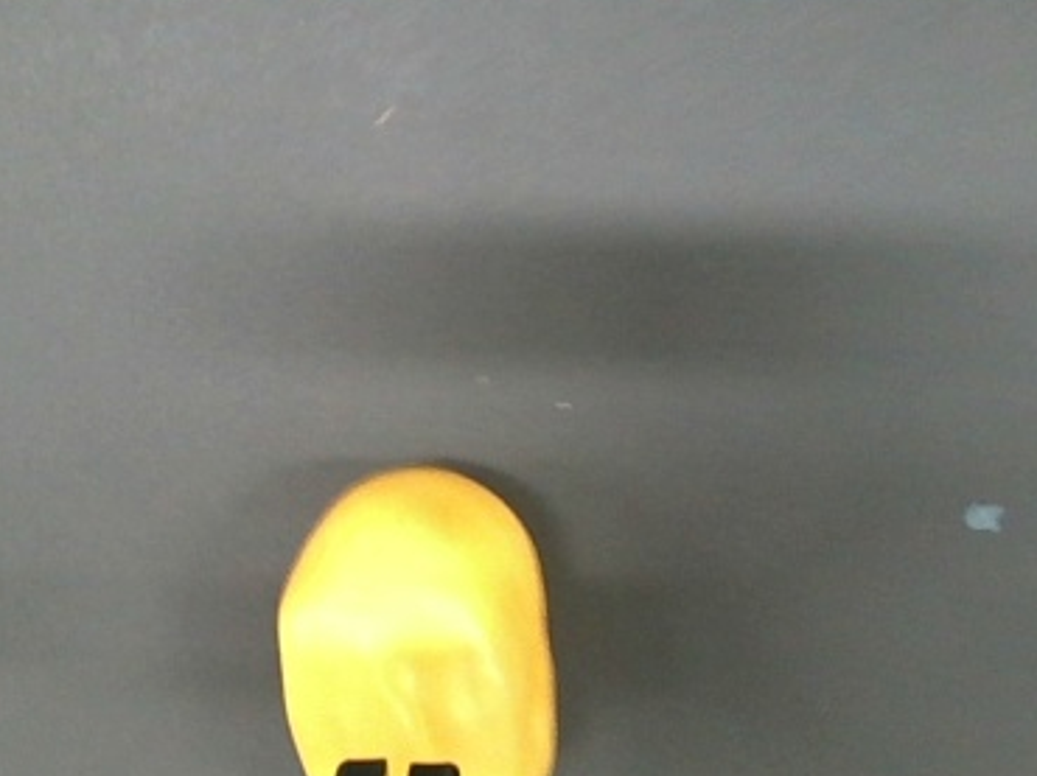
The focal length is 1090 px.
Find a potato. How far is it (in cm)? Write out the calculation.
Location: (419, 654)
Opposite edges: (280, 685), (553, 652)
Size in pixels = √((553 − 280)² + (685 − 652)²) = 275 px
True size ≈ 5.6 cm
Distance = focal length × true size / size in pixels = 1090 × 5.6 / 275 = 22.2 cm
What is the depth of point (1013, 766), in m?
0.281
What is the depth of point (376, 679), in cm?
20.7
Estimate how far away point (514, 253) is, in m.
0.239
